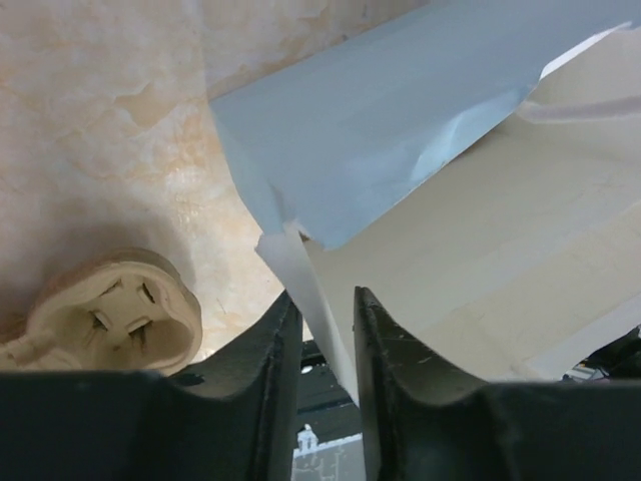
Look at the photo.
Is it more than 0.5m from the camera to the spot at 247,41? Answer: No.
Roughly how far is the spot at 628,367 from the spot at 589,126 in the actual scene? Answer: Approx. 36.8cm.
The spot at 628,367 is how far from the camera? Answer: Approx. 49.7cm.
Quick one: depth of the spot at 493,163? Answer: Approx. 31.8cm.
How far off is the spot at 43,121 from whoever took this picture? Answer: Approx. 31.1cm.
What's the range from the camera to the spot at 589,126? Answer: Approx. 27.2cm.
